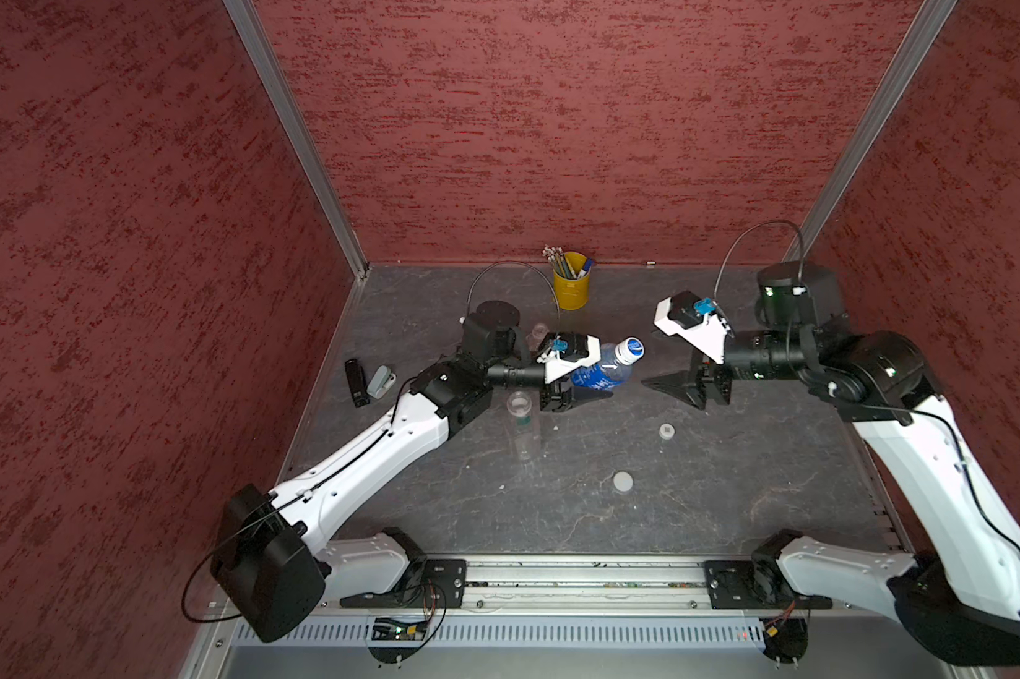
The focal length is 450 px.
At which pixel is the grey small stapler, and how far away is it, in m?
(384, 380), 0.970 m
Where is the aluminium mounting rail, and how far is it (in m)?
(472, 585), 0.765 m
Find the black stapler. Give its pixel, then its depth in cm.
(356, 378), 97.1 cm
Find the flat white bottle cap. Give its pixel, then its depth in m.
(623, 481), 0.867 m
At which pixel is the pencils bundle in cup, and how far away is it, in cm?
(557, 258), 101.6 cm
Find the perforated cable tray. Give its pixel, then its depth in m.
(562, 634), 0.716 m
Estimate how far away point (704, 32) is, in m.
0.811
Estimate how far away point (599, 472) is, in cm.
88.3
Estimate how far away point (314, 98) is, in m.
0.912
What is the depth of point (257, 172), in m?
0.846
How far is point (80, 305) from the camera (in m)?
0.528
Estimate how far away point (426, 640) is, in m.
0.699
